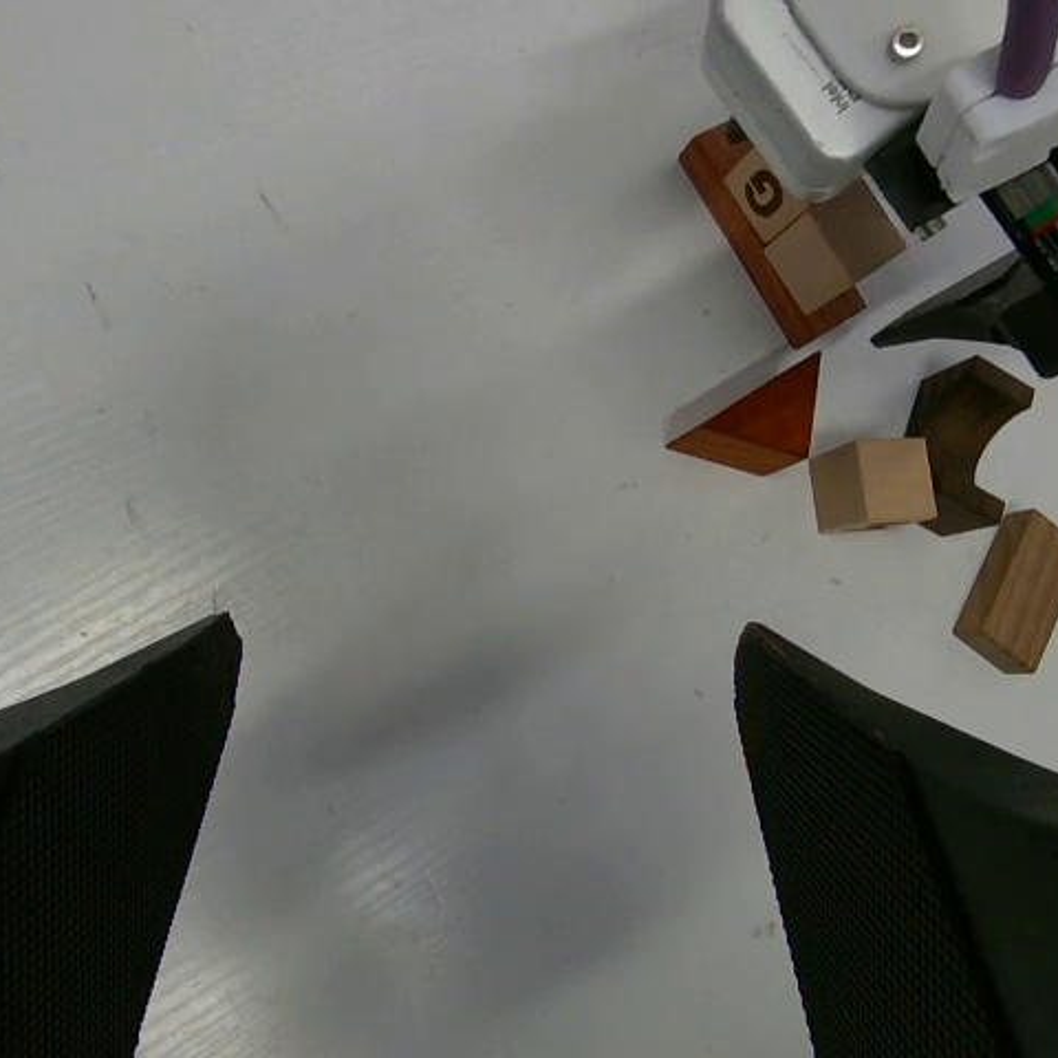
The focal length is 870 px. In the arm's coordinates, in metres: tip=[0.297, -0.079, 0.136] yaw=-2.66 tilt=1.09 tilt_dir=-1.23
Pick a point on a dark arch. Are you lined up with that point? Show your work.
Dark arch: at (964, 430)
Where the gripper would land if lowered vertically: (391, 665)
Gap right in the picture ≈ 0.219 m
Gap up in the picture ≈ 0.095 m
Picture right, in the arm's axes = (cos(yaw), sin(yaw)) = (cos(-2.66), sin(-2.66)) = (-0.886, -0.463)
Picture up, in the arm's axes = (-sin(yaw), cos(yaw)) = (0.463, -0.886)
Move = gap right × picture right + gap up × picture up = 0.219 × (-0.886, -0.463) + 0.095 × (0.463, -0.886) = (-0.150, -0.186) m
New position = tip + move = (0.297, -0.079) + (-0.150, -0.186) = (0.147, -0.265) m
Distance to move = √((-0.150)² + (-0.186)²) = 0.239 m
Lined up (within 0.02 m)? 0.239 ≥ 0.02, so no
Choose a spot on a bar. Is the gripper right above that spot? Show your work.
Bar: at (715, 166)
Where the gripper would land if lowered vertically: (391, 665)
Gap right in the picture ≈ 0.112 m
Gap up in the picture ≈ 0.189 m
Picture right, in the arm's axes = (cos(yaw), sin(yaw)) = (cos(-2.66), sin(-2.66)) = (-0.886, -0.463)
Picture up, in the arm's axes = (-sin(yaw), cos(yaw)) = (0.463, -0.886)
Move = gap right × picture right + gap up × picture up = 0.112 × (-0.886, -0.463) + 0.189 × (0.463, -0.886) = (-0.012, -0.219) m
New position = tip + move = (0.297, -0.079) + (-0.012, -0.219) = (0.285, -0.298) m
Distance to move = √((-0.012)² + (-0.219)²) = 0.219 m
Lined up (within 0.02 m)? 0.219 ≥ 0.02, so no
